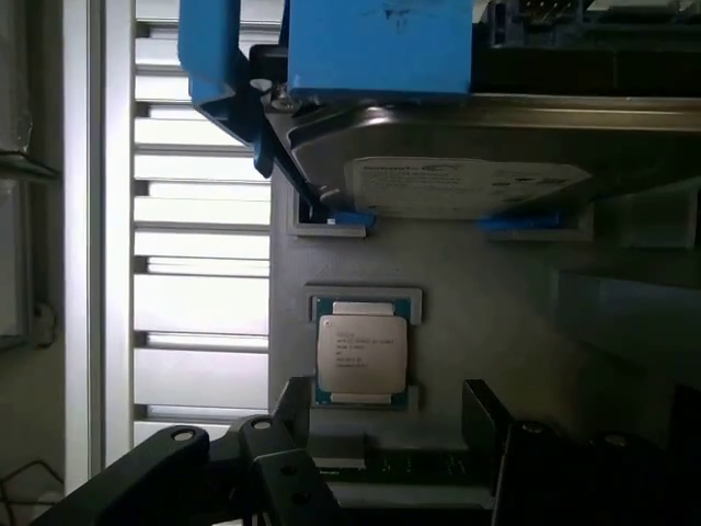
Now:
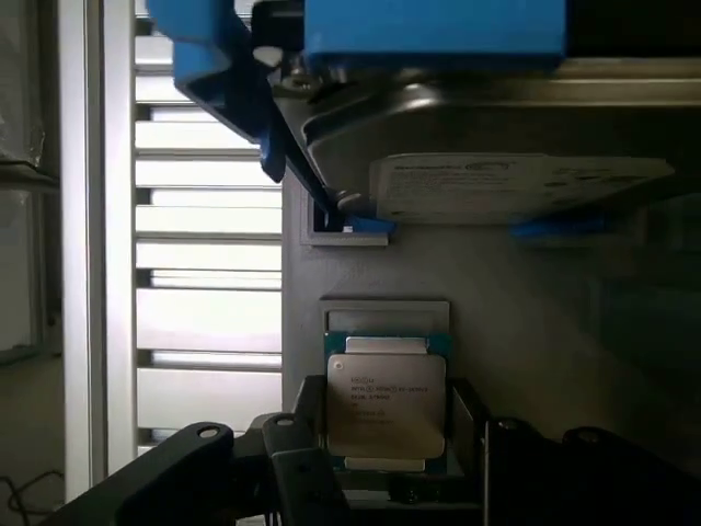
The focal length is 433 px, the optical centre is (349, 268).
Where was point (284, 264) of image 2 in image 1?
[272, 253]
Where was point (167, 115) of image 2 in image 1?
[164, 113]
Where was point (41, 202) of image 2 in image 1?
[27, 191]
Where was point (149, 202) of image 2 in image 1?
[147, 193]
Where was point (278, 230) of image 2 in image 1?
[267, 222]
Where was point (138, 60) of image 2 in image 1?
[138, 61]
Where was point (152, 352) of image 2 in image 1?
[148, 334]
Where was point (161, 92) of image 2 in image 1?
[160, 91]
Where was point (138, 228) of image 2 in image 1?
[136, 218]
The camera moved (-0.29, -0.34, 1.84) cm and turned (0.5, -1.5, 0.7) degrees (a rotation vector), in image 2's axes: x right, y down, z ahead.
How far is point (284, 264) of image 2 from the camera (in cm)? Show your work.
Match in image 1: (272, 253)
Lens distortion: small
Corrected for the turn = (272, 253) rotated by (-0.5, 1.5, -0.7) degrees = (284, 258)
Disparity in y = 258 - 264 = -6 px, too small to triangulate
Depth by eye ≈ 20.0 cm
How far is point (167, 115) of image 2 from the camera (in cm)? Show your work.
Match in image 1: (164, 113)
Lens distortion: small
Corrected for the turn = (164, 113) rotated by (-0.5, 1.5, -0.7) degrees = (176, 121)
Disparity in x = 176 - 167 = 9 px, too small to triangulate
Depth by eye ≈ 20.8 cm
